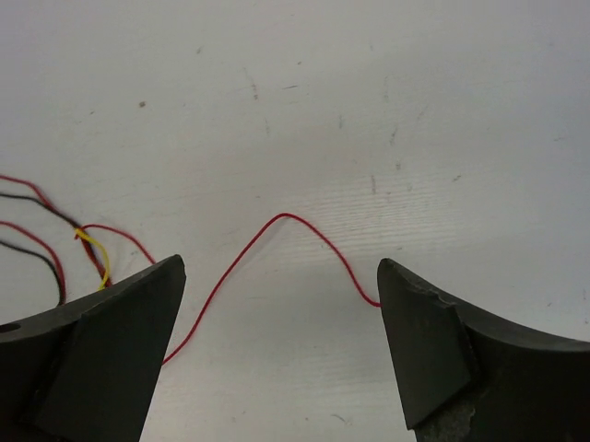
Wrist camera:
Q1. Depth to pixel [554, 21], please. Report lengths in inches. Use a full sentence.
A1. The camera sees pixel [554, 21] at a depth of 10.7in.

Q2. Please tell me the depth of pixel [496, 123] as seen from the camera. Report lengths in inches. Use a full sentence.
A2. Seen from the camera, pixel [496, 123] lies at a depth of 10.8in.

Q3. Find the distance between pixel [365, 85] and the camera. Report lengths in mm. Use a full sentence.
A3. Seen from the camera, pixel [365, 85] lies at a depth of 298mm.

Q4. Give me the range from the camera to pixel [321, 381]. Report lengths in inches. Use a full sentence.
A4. Relative to the camera, pixel [321, 381] sits at a depth of 11.5in.

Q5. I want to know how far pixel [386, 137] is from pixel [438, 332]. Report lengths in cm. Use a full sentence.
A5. Pixel [386, 137] and pixel [438, 332] sit about 22.7cm from each other.

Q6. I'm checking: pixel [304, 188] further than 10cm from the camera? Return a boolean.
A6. True

